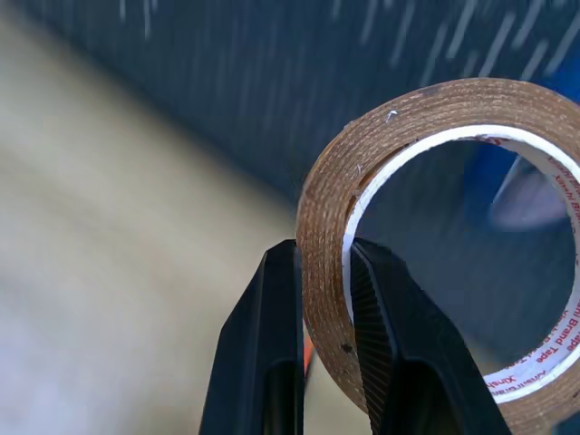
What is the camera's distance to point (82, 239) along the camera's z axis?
0.800ft

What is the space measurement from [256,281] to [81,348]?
0.606 ft

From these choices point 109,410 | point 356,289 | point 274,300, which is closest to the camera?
point 274,300

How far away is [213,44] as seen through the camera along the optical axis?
26.2 cm

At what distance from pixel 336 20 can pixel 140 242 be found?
0.664ft

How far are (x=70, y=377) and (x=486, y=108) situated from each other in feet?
0.770

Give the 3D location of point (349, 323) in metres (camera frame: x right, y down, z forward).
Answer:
(0.017, 0.029, 0.099)

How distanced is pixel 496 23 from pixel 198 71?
20.3cm

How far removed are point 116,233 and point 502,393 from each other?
0.245m

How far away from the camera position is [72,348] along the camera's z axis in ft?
0.675

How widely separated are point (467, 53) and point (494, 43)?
14mm

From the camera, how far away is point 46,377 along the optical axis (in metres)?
0.193

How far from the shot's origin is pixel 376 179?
3.82 inches

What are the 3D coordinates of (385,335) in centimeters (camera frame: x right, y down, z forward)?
(1.8, 2.1, 6.4)

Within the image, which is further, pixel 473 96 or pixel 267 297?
pixel 473 96

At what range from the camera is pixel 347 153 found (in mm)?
97

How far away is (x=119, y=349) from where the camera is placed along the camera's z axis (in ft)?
0.715

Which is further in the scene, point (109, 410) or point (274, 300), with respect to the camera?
point (109, 410)

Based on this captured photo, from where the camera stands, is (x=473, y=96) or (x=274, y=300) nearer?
(x=274, y=300)

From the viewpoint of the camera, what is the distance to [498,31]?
19.2cm

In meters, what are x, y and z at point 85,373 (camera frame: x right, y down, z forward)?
(-0.114, 0.089, 0.202)

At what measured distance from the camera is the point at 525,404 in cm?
10.0

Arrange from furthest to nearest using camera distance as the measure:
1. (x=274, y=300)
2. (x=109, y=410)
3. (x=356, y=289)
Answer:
1. (x=109, y=410)
2. (x=356, y=289)
3. (x=274, y=300)
